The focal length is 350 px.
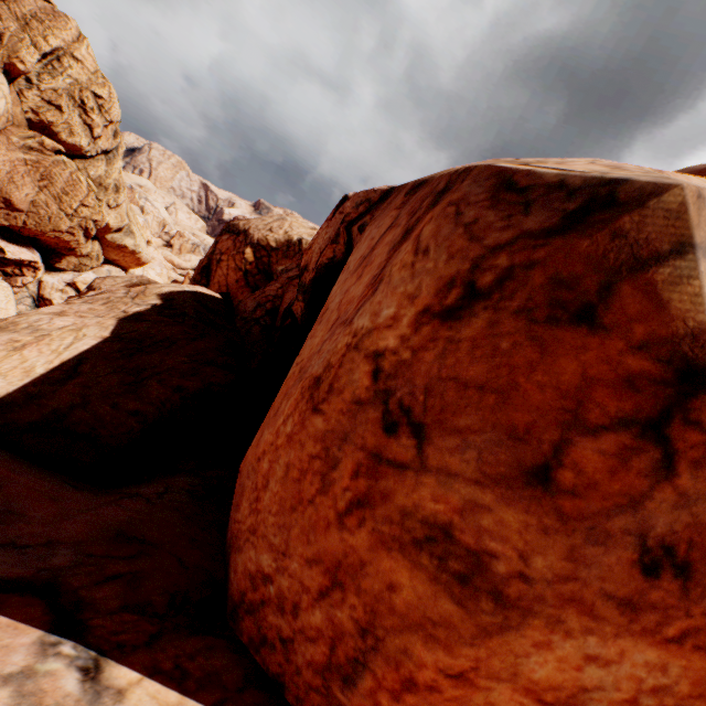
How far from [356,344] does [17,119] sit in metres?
52.8

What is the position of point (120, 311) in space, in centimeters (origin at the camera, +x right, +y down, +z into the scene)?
(-943, -168, 1434)

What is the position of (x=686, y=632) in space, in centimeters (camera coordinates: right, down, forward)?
(268, 225, 283)

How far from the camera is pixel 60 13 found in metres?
37.1

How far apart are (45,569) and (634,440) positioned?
7223 mm

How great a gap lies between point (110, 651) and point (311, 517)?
2.53 meters

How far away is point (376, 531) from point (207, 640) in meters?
3.24

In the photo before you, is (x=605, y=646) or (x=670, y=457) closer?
(x=670, y=457)

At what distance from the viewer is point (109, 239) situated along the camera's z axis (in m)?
47.1

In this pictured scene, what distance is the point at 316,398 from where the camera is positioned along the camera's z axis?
4.67m

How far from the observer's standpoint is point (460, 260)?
134 inches

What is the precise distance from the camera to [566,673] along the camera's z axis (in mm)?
3094

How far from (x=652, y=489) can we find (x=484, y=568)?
1446 millimetres

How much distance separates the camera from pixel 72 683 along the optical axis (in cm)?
333

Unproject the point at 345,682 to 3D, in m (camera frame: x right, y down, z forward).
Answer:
(-0.08, 3.55, 3.80)

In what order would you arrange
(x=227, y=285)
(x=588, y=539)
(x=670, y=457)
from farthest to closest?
(x=227, y=285) → (x=588, y=539) → (x=670, y=457)

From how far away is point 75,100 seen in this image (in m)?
38.7

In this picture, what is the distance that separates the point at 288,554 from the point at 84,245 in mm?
53127

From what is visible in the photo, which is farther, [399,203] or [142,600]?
[399,203]

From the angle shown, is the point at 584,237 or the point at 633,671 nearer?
the point at 584,237

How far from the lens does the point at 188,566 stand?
6352 mm

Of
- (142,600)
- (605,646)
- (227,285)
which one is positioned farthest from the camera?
(227,285)

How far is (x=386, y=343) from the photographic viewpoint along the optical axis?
3.88m
